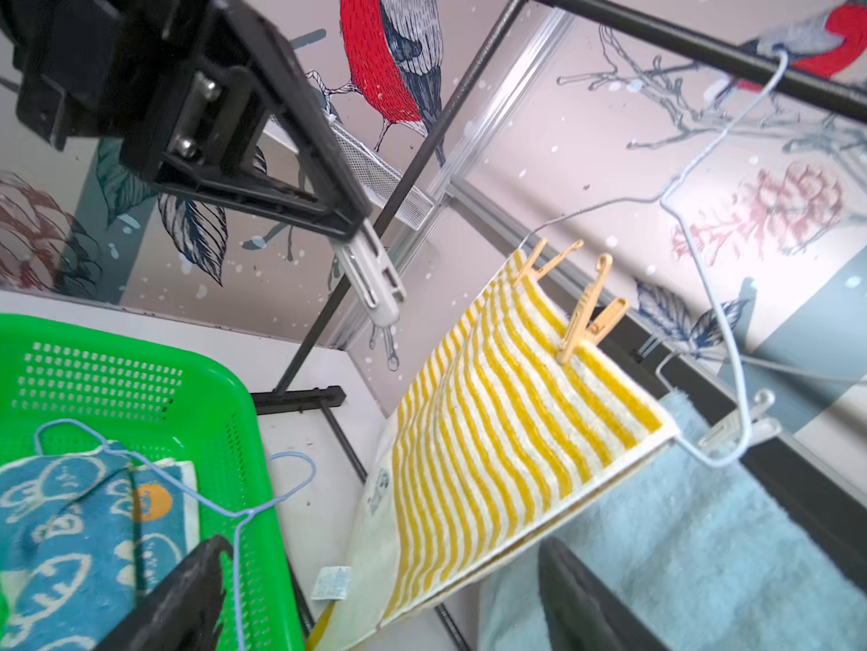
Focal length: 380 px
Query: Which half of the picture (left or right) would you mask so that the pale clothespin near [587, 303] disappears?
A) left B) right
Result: B
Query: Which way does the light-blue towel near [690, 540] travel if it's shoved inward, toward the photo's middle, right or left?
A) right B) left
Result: B
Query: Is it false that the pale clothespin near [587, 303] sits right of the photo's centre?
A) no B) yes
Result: A
